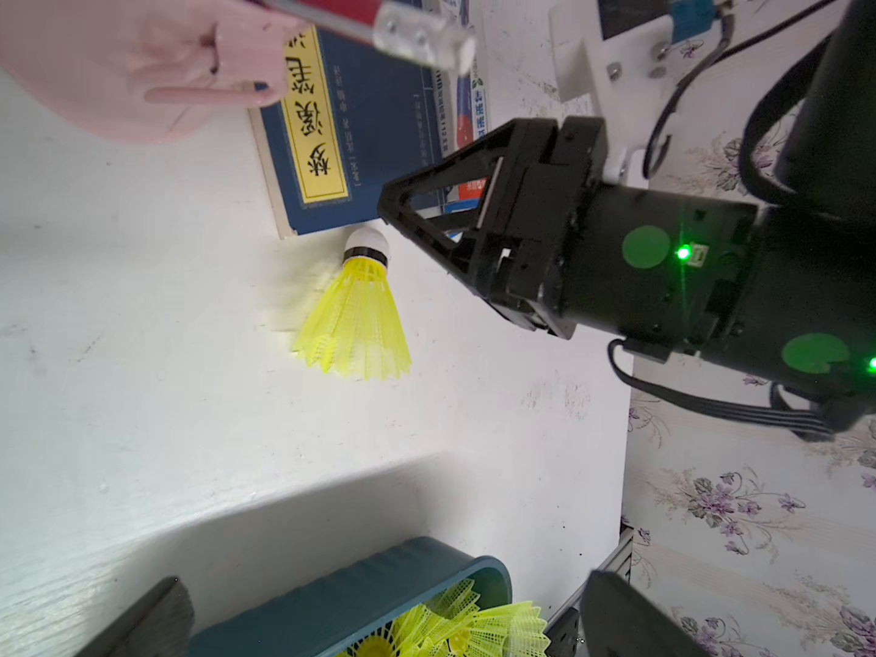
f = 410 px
Q: Approach-axis distance from fingertips to the shuttlecock located at 499,639, please. Use centimeters. Answer in JSON.
A: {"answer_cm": 10.0}
Q: How should the jaws travel relative to themselves to get to the dark teal storage box located at 254,652 (centimeters)? Answer in JSON. Use signs: + is right and down and forward.
A: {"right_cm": -6.3, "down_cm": 10.9, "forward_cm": 5.0}
Q: how far from the blue book located at 352,133 are the gripper tips right now
Use centimeters. Answer in JSON.
A: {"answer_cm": 21.4}
